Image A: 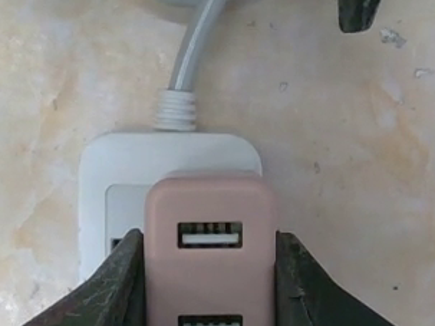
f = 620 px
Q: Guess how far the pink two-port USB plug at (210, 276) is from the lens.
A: about 11.9 centimeters
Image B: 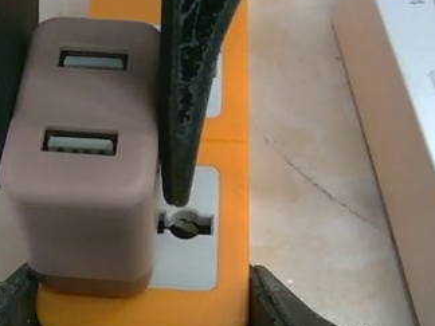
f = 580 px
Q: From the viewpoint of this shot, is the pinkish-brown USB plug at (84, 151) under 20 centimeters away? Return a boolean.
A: true
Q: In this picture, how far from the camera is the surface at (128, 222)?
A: about 9.5 centimeters
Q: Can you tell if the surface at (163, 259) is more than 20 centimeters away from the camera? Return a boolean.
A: false
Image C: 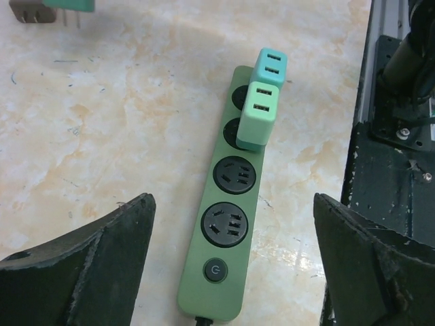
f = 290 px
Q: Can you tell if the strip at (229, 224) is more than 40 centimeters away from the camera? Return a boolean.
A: false
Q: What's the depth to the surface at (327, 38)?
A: about 41.2 centimeters
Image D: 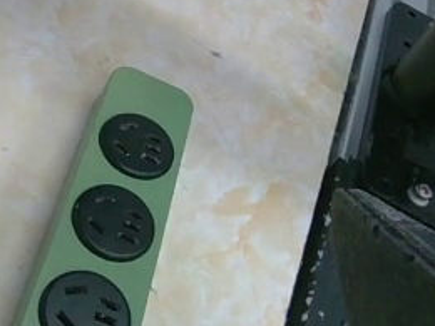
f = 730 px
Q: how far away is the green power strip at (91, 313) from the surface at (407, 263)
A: about 18.1 centimeters
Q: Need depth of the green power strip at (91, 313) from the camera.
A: about 27.6 centimeters
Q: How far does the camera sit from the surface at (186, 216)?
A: about 36.4 centimeters
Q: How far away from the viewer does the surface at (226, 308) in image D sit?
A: about 34.5 centimeters
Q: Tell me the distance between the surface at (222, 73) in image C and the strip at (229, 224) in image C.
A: about 20.1 centimeters
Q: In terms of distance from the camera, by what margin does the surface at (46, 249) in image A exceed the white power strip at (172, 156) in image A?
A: about 3.8 centimeters
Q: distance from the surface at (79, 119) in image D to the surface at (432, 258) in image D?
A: about 27.9 centimeters
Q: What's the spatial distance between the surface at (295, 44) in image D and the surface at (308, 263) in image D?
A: about 16.7 centimeters
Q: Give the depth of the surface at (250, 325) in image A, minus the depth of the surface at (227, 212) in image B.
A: -2.0 centimeters
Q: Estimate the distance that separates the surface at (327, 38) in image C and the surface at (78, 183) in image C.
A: about 37.4 centimeters
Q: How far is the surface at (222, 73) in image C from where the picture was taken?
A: about 35.4 centimeters
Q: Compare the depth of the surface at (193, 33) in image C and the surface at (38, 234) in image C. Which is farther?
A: the surface at (193, 33) in image C
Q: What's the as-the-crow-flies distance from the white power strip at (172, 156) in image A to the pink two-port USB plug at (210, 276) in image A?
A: about 5.0 centimeters
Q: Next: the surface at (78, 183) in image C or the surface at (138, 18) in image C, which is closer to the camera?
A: the surface at (78, 183) in image C
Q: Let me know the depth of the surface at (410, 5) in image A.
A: about 20.3 centimeters
